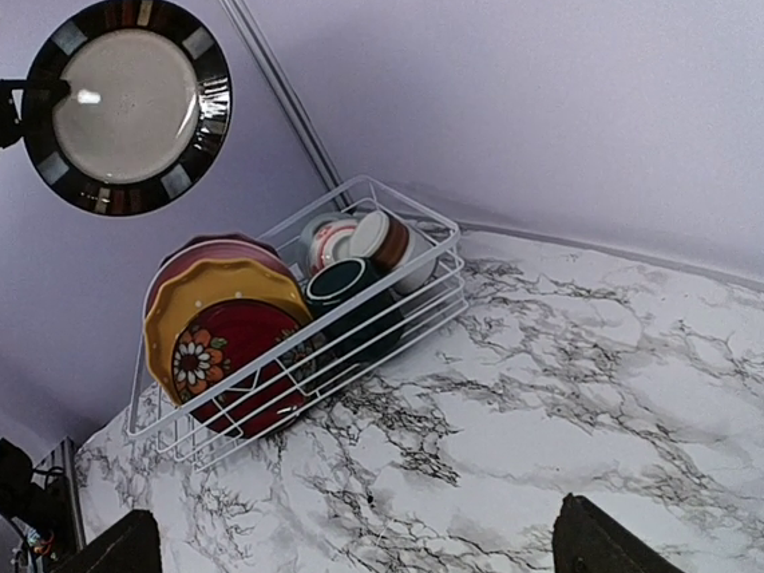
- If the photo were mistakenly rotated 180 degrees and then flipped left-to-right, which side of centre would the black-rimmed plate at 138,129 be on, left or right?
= left
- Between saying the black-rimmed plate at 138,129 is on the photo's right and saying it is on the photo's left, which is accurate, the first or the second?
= the second
